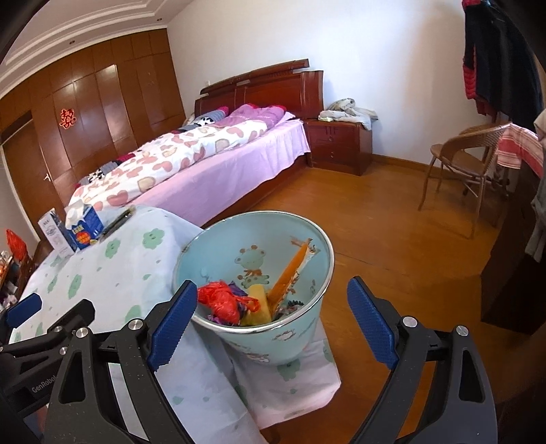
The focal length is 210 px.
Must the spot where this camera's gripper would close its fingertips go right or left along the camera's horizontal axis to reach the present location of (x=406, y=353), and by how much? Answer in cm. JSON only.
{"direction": "right", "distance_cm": 5.0}

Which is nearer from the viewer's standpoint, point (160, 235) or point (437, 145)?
point (160, 235)

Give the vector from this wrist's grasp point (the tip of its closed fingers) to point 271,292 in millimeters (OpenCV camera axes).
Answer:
(2, 75, 204)

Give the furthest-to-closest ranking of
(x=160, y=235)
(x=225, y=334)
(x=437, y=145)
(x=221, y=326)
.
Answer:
(x=437, y=145) → (x=160, y=235) → (x=225, y=334) → (x=221, y=326)

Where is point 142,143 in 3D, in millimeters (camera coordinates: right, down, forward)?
(-2147, -1354, 2891)

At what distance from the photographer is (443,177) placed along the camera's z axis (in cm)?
141.4

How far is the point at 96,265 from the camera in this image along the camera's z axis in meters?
0.305

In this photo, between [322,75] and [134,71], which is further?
[134,71]

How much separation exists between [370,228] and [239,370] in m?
1.076

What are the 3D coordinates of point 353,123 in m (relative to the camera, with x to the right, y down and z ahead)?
(0.677, -0.820, 1.479)

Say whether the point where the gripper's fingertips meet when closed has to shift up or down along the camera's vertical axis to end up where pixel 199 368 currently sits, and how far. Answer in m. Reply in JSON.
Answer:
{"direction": "down", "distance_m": 0.137}

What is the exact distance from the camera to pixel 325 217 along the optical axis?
1.311 metres

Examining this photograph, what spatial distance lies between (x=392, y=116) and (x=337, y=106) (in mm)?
533

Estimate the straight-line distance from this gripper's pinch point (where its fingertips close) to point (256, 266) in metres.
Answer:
0.298

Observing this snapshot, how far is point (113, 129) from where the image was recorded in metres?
2.411

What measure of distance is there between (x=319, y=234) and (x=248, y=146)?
1.246 m

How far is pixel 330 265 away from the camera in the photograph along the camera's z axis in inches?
9.40

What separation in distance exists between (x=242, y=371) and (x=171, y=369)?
0.639 ft

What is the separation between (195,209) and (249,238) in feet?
2.887

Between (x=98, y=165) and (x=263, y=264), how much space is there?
3.480 m

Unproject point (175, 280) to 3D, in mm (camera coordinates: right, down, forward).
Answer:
(-127, 75, 255)

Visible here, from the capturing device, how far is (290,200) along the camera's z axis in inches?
60.95

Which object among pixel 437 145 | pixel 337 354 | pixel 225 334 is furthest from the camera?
pixel 437 145

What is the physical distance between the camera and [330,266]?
0.238 metres

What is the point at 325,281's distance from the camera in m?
0.220

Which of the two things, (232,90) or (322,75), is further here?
(232,90)

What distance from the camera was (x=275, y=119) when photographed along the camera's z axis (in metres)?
1.641
